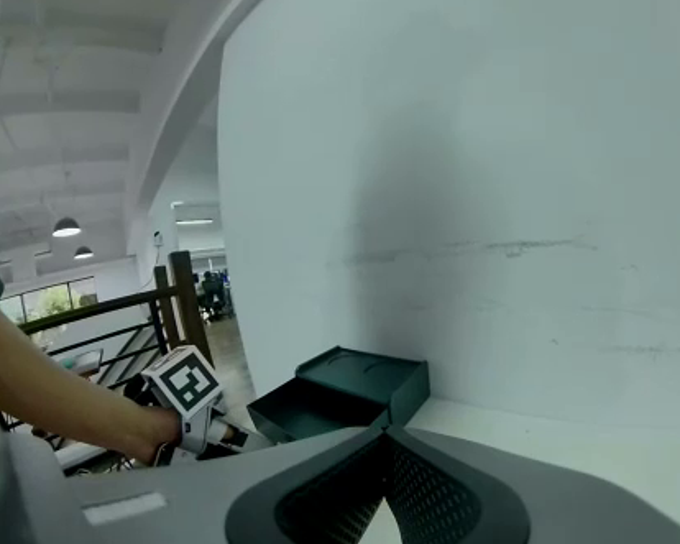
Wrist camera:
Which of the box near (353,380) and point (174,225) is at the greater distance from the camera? point (174,225)
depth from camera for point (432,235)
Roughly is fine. 16 inches
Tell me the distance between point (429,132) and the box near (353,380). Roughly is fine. 18 inches
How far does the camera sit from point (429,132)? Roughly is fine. 15 inches
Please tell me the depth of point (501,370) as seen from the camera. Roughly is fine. 13 inches
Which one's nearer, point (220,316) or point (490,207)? point (490,207)
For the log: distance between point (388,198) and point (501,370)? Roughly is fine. 14 inches
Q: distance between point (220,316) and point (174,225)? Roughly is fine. 69 inches
